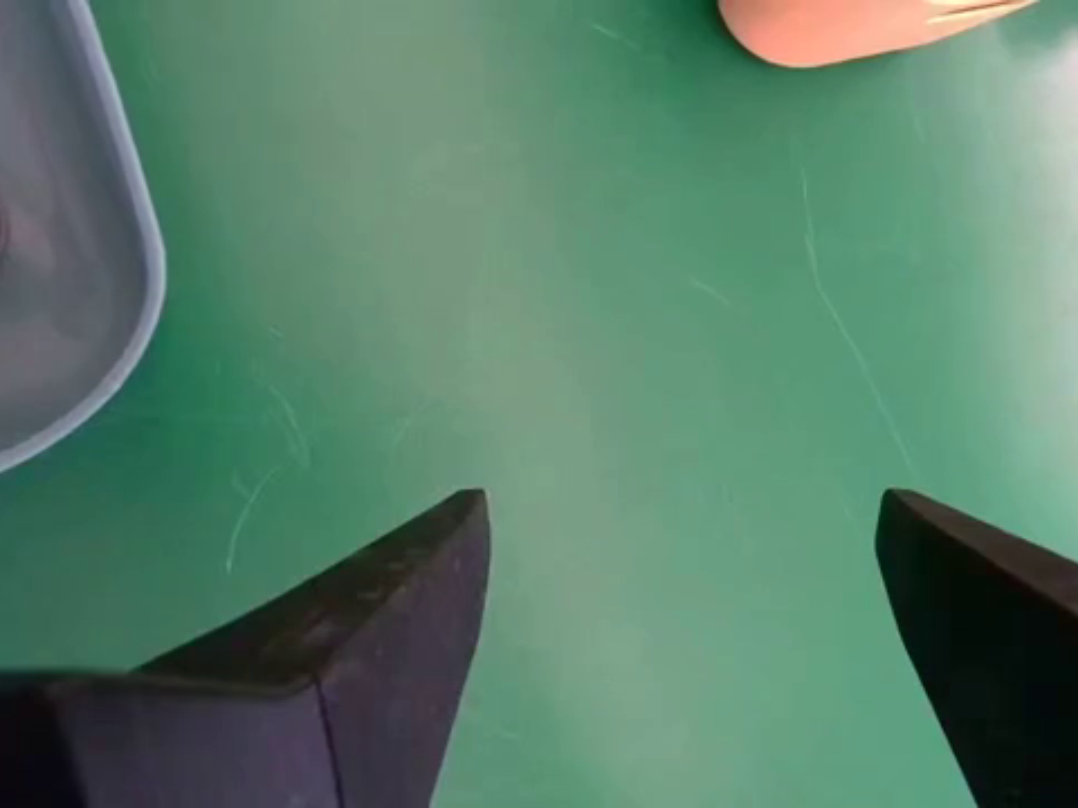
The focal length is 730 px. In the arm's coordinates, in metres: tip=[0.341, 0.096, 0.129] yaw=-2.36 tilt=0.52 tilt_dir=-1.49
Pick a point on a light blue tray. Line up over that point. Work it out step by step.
Light blue tray: pixel (25, 351)
Going straight down, the gripper lands at: (510, 469)
Gap right in the image ≈ -0.129 m
Gap up in the image ≈ 0.033 m
Image right, in the arm's axes = (cos(yaw), sin(yaw)) = (cos(-2.36), sin(-2.36)) = (-0.710, -0.704)
Image up, in the arm's axes = (-sin(yaw), cos(yaw)) = (0.704, -0.710)
Move = gap right × image right + gap up × image up = -0.129 × (-0.710, -0.704) + 0.033 × (0.704, -0.710) = (0.115, 0.067) m
New position = tip + move = (0.341, 0.096) + (0.115, 0.067) = (0.456, 0.163) m
Length of the move = √(0.115² + 0.067²) = 0.133 m
Lined up already (within 0.02 m)? 0.133 ≥ 0.02, so no
